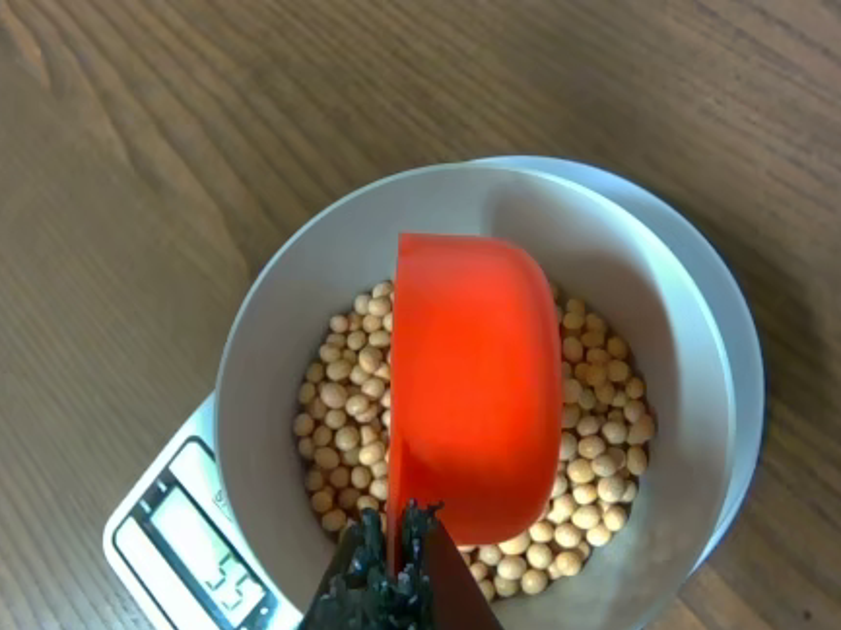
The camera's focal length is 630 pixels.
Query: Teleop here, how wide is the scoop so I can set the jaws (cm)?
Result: 2.9 cm
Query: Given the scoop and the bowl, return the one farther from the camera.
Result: the bowl
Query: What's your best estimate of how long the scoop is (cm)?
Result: 5.6 cm
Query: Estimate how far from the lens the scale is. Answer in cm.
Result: 21.8 cm
